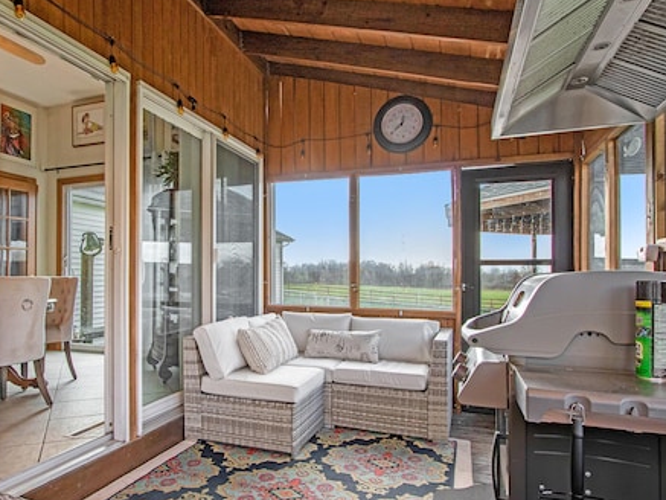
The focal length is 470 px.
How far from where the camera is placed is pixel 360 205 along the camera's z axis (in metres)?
4.56

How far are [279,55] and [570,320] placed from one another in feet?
11.5

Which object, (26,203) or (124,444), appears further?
(26,203)

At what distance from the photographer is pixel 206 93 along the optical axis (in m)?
3.68

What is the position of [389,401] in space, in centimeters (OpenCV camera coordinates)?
(39, 110, 340)

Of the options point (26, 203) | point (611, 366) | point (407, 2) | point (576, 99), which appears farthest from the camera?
point (26, 203)

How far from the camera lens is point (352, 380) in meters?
3.48

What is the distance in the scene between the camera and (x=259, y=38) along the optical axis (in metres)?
4.28

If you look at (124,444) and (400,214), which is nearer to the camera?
(124,444)

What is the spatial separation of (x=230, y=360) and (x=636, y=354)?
7.93 ft

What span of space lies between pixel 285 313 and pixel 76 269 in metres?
3.15

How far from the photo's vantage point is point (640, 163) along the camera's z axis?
2806mm

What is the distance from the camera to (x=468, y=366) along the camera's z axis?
6.43 ft

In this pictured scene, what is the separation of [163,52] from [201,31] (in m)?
0.64

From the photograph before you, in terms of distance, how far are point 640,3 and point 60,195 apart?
589 centimetres

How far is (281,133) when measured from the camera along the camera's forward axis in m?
4.76

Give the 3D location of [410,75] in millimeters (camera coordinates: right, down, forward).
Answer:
(602, -1401, 3964)

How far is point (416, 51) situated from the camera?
386 centimetres

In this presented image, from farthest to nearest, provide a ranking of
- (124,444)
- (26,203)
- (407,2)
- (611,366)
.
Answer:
(26,203)
(407,2)
(124,444)
(611,366)

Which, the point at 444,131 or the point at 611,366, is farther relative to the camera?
the point at 444,131

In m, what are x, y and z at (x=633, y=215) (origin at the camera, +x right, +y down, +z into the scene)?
(1.66, -0.18, 2.86)

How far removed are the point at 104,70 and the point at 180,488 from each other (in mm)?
2347

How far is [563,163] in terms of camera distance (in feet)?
13.5
